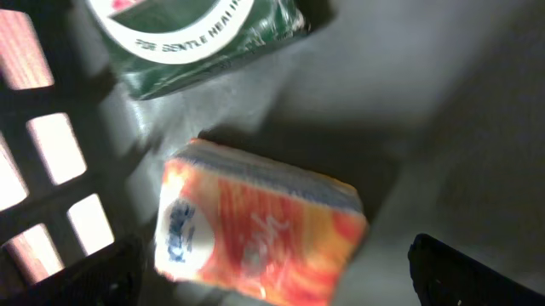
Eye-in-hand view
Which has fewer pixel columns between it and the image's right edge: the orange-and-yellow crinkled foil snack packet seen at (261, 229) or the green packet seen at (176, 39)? the orange-and-yellow crinkled foil snack packet
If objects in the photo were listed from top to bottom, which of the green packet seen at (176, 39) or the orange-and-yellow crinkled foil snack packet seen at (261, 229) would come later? the orange-and-yellow crinkled foil snack packet
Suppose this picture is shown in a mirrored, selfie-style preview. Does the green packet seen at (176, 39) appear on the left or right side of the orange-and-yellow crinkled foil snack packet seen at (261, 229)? right
